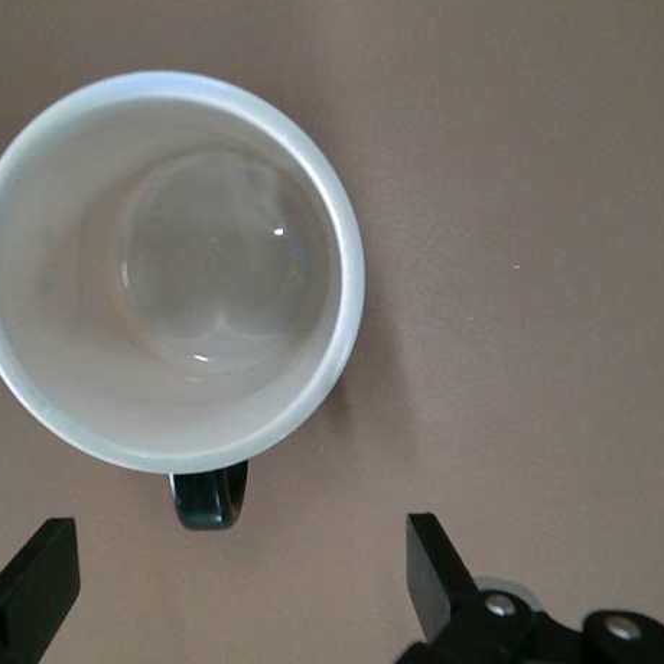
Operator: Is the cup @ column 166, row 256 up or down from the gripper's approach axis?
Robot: up
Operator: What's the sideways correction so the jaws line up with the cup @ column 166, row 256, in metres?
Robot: 0.033 metres to the left
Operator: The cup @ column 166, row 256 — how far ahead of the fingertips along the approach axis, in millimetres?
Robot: 64 millimetres
